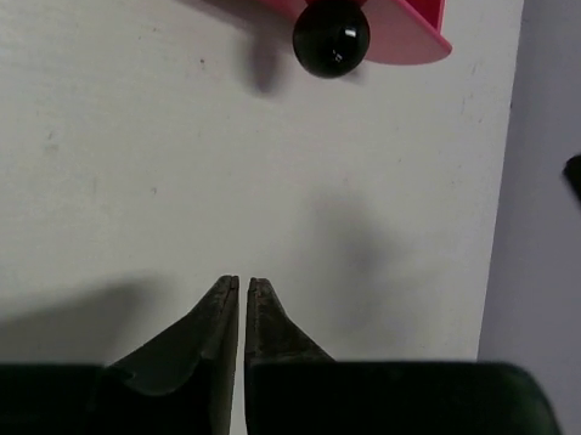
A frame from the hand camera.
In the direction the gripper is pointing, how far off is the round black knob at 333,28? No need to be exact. ~10 cm.
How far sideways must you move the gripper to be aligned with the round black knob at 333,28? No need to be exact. 3 cm right.
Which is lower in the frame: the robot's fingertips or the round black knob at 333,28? The robot's fingertips.
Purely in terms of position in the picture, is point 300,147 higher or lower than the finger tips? Higher.
